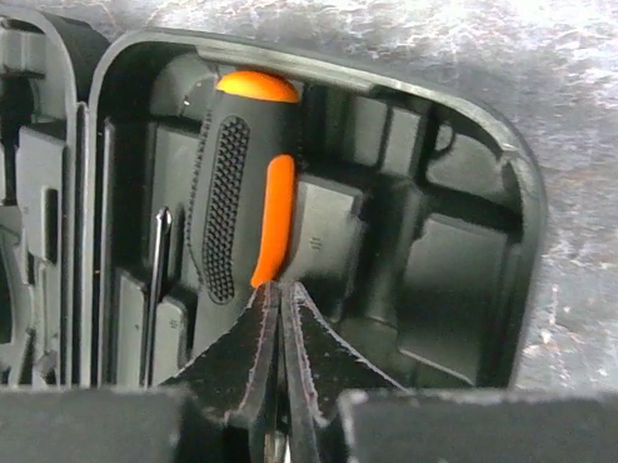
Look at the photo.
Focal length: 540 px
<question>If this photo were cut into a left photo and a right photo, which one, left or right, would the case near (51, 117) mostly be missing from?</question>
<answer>right</answer>
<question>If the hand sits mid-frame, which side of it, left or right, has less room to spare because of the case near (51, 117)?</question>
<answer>left</answer>
